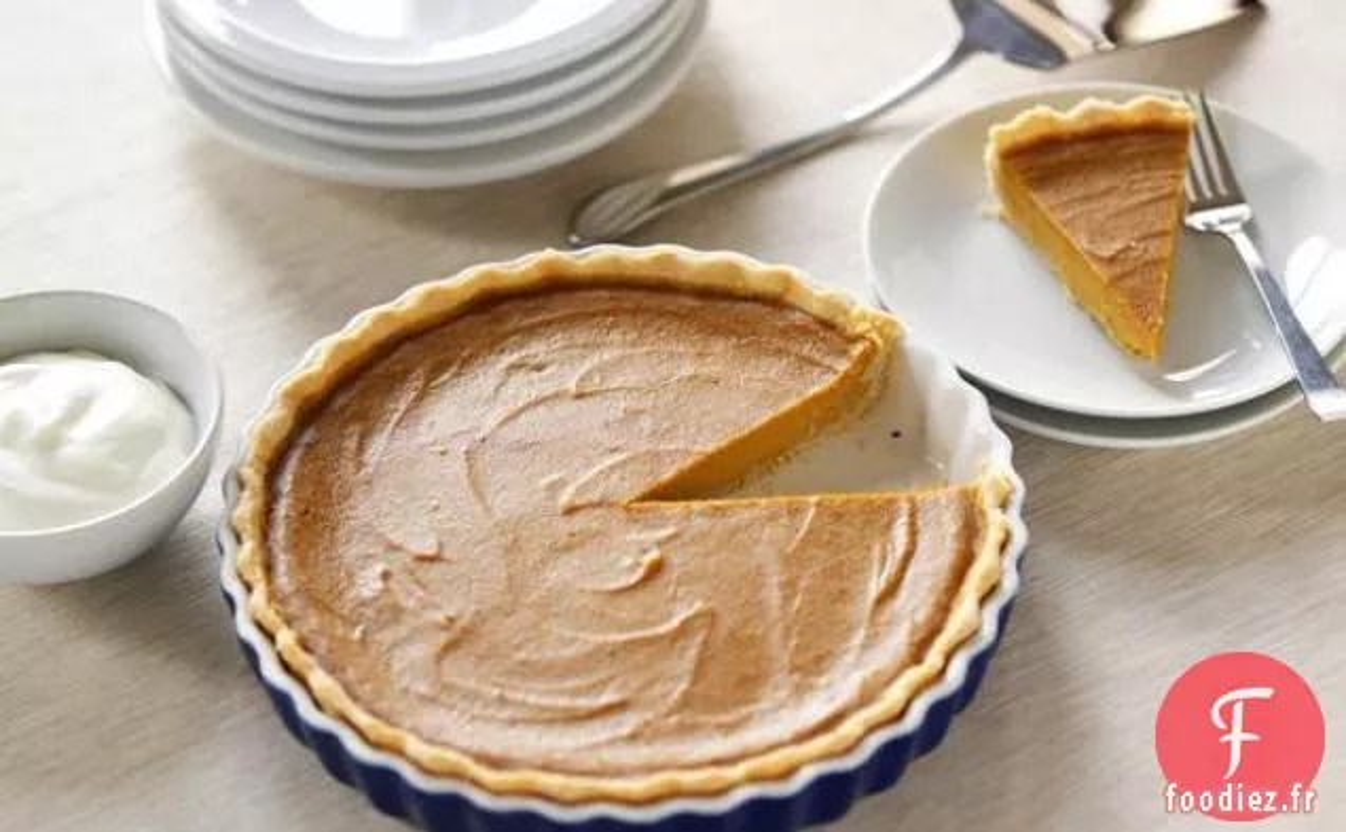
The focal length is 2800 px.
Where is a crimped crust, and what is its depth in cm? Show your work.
Position in the image: (542, 278)
Endpoints: (250, 443), (987, 589)
Size in the image = sqrt((987 - 250)^2 + (589 - 443)^2) = 751 px
Physical size ≈ 25.6 cm
Distance from the camera = focal length * physical size / size in the image = 2800 * 25.6 / 751 = 95.4 cm
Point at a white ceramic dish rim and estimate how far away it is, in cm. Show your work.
Position in the image: (669, 805)
Endpoints: (269, 684), (1019, 570)
Size in the image = sqrt((1019 - 269)^2 + (684 - 570)^2) = 759 px
Physical size ≈ 23.7 cm
Distance from the camera = focal length * physical size / size in the image = 2800 * 23.7 / 759 = 87.4 cm
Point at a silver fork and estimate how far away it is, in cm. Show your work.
Position in the image: (1232, 223)
Endpoints: (1190, 92), (1334, 418)
Size in the image = sqrt((1334 - 1190)^2 + (418 - 92)^2) = 356 px
Physical size ≈ 13.7 cm
Distance from the camera = focal length * physical size / size in the image = 2800 * 13.7 / 356 = 107.8 cm
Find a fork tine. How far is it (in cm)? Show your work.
Position in the image: (1201, 157)
Endpoints: (1192, 92), (1207, 200)
Size in the image = sqrt((1207 - 1192)^2 + (200 - 92)^2) = 109 px
Physical size ≈ 4.2 cm
Distance from the camera = focal length * physical size / size in the image = 2800 * 4.2 / 109 = 107.9 cm
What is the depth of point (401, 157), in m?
1.07
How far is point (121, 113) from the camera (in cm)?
116.7
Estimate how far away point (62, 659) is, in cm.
94.2
